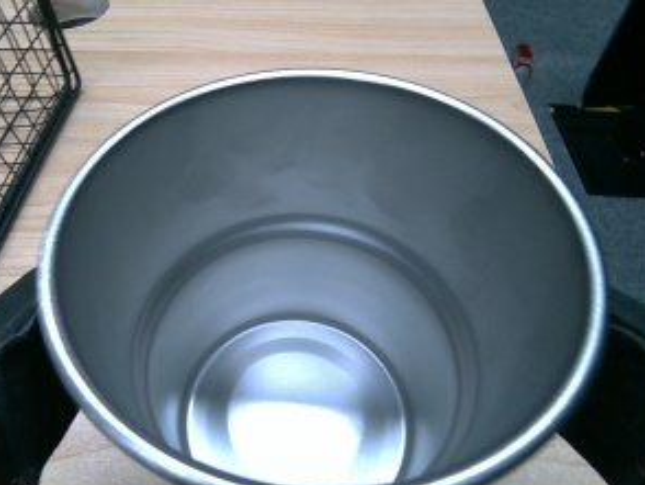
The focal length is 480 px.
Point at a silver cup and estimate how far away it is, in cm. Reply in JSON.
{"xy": [321, 275], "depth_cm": 11.4}
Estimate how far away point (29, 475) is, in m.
0.066
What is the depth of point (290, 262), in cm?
11.3
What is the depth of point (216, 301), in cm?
10.4
